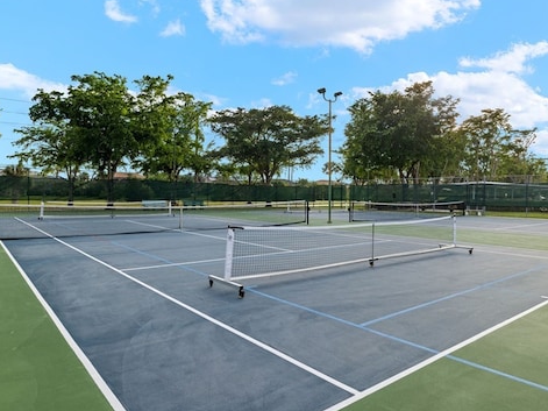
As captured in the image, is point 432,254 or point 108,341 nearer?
point 108,341

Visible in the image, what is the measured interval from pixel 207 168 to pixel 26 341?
44.6m

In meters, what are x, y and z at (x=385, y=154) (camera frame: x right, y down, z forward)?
(11.06, -5.09, 37.12)

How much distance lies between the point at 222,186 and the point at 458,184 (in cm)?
2091

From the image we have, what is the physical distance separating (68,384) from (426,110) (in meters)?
37.5

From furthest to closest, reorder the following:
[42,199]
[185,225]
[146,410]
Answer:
[42,199], [185,225], [146,410]

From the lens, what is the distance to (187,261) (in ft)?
30.9

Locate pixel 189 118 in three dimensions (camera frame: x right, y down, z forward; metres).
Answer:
(-9.61, -9.96, 43.41)

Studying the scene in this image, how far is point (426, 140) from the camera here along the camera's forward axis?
35632 mm

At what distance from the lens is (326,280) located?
7606mm

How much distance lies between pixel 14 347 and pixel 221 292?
2.99 meters

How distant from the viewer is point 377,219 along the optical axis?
2617cm

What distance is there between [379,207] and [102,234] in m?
29.7

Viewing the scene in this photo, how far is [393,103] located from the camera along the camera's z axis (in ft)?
121

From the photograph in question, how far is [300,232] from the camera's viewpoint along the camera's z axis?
1632 cm

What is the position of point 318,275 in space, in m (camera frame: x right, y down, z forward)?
(0.94, 1.46, 8.04)

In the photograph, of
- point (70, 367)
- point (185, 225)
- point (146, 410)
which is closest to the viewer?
point (146, 410)

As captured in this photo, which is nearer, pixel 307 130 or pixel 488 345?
pixel 488 345

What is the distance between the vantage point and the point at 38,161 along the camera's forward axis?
3442cm

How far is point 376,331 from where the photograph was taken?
482cm

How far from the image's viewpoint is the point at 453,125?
3650cm

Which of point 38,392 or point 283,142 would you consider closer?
point 38,392

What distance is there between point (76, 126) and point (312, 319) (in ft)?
96.0
